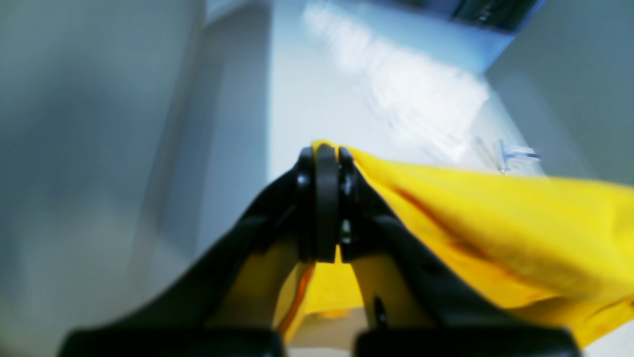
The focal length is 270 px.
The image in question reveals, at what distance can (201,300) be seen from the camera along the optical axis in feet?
0.172

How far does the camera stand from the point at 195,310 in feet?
0.166

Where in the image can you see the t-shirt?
(495, 233)

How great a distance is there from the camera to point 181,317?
0.049 metres

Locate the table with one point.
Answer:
(346, 99)
